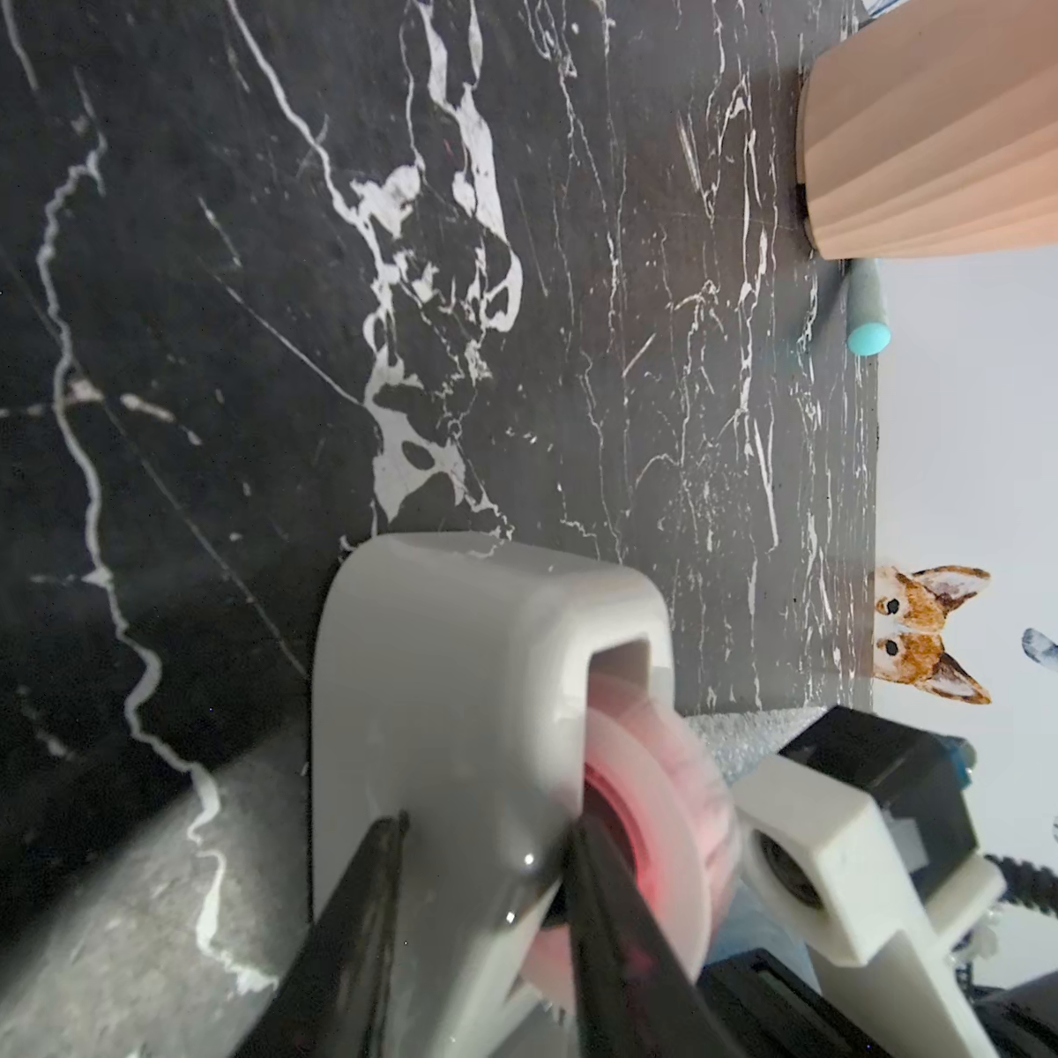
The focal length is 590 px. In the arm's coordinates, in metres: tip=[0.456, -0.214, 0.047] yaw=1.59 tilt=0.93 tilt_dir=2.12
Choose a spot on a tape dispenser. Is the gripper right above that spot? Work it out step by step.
Tape dispenser: pixel (437, 661)
Spot straight below the gripper: (486, 851)
Offset right in the picture: about -0.005 m
Offset up in the picture: about 0.029 m
Picture right, in the arm's axes = (cos(yaw), sin(yaw)) = (cos(1.59), sin(1.59)) = (-0.019, 1.000)
Picture up, in the arm's axes = (-sin(yaw), cos(yaw)) = (-1.000, -0.019)
Move = offset right * picture right + offset up * picture up = -0.005 * (-0.019, 1.000) + 0.029 * (-1.000, -0.019) = (-0.029, -0.006) m
Target = tip + move = (0.456, -0.214) + (-0.029, -0.006) = (0.427, -0.220) m
Distance to move = sqrt((-0.029)^2 + (-0.006)^2) = 0.030 m
Lined up (within 0.02 m)? 0.030 >= 0.02, so no
